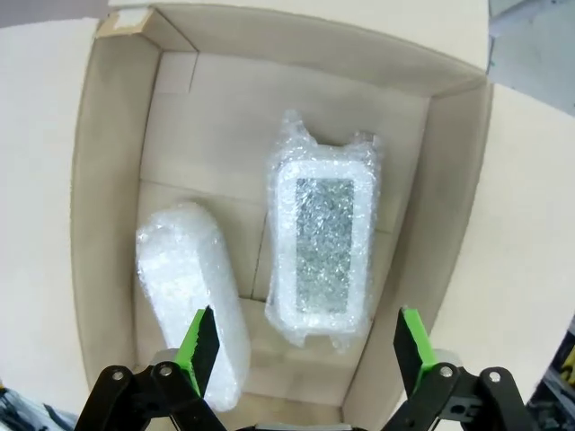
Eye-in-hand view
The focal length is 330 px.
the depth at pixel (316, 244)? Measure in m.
Around 0.237 m
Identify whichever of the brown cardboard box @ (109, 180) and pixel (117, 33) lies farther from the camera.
The brown cardboard box @ (109, 180)
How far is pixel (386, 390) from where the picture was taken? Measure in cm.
Around 23.9 cm
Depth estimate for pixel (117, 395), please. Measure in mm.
Around 77 mm
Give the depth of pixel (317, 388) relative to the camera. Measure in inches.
Around 13.0 in
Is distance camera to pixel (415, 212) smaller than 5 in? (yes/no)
No
